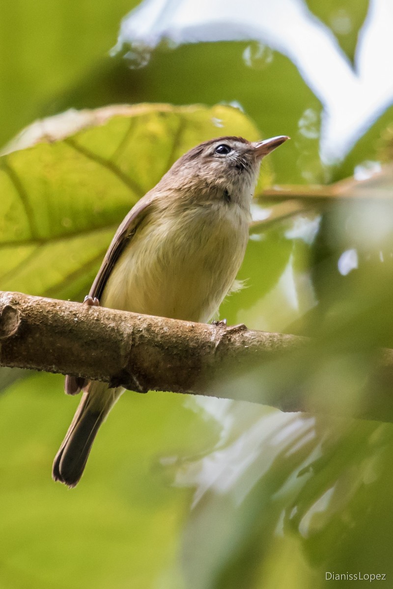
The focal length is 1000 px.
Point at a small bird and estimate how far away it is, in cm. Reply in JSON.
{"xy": [170, 262], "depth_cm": 27.0}
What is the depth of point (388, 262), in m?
0.140
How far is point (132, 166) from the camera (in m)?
0.260
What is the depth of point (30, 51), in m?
0.162
